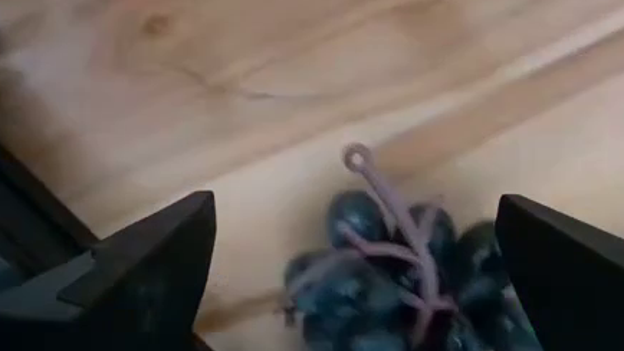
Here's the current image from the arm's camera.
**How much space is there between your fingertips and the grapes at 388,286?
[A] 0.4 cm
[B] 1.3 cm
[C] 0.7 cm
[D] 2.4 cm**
[D] 2.4 cm

